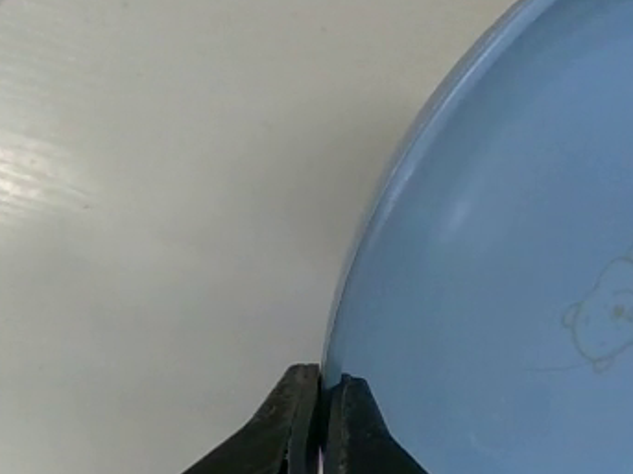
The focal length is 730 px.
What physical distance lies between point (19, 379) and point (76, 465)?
46 mm

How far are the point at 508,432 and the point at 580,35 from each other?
0.10 metres

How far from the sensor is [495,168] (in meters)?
0.15

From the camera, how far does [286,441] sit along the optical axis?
0.10 m

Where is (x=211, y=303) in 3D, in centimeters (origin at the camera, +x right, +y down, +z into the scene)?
(-4.8, 3.1, 33.9)

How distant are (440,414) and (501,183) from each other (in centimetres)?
5.7

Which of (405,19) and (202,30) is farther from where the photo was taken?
(405,19)

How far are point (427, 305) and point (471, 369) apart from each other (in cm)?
2.5

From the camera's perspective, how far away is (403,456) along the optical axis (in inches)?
3.71

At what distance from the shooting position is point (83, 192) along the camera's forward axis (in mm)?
319

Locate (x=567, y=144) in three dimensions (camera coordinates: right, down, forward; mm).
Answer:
(55, -20, 159)

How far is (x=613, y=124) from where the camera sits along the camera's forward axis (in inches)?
6.37

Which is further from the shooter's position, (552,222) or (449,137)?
(552,222)

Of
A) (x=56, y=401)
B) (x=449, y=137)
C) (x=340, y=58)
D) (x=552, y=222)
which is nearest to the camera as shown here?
(x=449, y=137)

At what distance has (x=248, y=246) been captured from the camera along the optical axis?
1.132 ft

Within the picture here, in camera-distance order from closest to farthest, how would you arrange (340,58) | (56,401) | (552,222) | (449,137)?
(449,137) < (552,222) < (56,401) < (340,58)

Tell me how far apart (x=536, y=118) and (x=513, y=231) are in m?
0.03

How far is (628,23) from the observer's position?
15.0 centimetres

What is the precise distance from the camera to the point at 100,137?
1.054 feet

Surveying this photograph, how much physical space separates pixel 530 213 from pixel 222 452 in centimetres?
9.7

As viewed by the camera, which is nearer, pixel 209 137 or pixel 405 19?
pixel 209 137

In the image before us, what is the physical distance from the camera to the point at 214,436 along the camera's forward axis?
339 millimetres

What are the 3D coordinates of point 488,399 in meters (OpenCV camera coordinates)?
(0.043, 0.041, 0.177)
